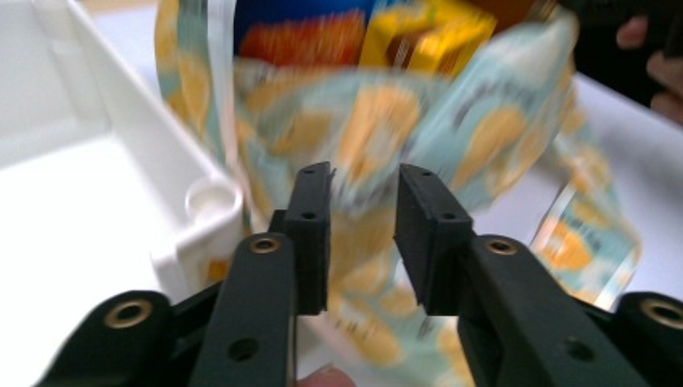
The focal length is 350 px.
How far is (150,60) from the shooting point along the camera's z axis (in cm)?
29.6

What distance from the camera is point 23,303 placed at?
162mm

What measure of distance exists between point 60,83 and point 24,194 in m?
0.073

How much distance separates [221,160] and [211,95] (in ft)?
0.086

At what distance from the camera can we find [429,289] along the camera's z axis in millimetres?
84

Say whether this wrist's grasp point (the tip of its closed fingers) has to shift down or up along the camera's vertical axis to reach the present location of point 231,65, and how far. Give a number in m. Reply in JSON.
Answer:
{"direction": "up", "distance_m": 0.051}

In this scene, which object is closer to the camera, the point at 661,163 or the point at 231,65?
the point at 231,65

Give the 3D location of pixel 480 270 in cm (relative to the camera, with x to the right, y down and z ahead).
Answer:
(2.7, 1.5, 6.8)

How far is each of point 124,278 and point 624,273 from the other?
29.4 cm

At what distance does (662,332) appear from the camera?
5.5 centimetres

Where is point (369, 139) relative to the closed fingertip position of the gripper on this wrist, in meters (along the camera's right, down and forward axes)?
(0.001, -0.023, 0.023)

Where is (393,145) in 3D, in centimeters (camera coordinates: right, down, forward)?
(1.9, -1.8, 13.1)

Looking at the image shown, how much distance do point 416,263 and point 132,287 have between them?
0.497ft

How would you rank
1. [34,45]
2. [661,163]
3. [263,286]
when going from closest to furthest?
[263,286] < [34,45] < [661,163]

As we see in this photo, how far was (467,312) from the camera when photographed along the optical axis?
7.6 cm

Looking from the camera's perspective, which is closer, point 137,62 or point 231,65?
point 231,65

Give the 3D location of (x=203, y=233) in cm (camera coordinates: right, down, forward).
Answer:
(-4.4, 1.3, 11.2)

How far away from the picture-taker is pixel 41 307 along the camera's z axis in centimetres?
16.2

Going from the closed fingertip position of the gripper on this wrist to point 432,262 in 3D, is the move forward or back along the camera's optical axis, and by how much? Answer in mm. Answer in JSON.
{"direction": "back", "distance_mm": 31}

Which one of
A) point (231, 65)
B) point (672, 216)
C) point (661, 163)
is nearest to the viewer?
point (231, 65)

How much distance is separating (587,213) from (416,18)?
190 mm

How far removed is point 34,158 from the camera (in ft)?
0.701

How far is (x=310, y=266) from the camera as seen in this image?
8.1 cm

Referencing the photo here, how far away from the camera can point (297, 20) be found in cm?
15.4

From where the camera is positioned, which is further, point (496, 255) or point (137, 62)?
point (137, 62)

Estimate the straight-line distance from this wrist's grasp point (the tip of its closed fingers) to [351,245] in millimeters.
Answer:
33

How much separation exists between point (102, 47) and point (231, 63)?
91 mm
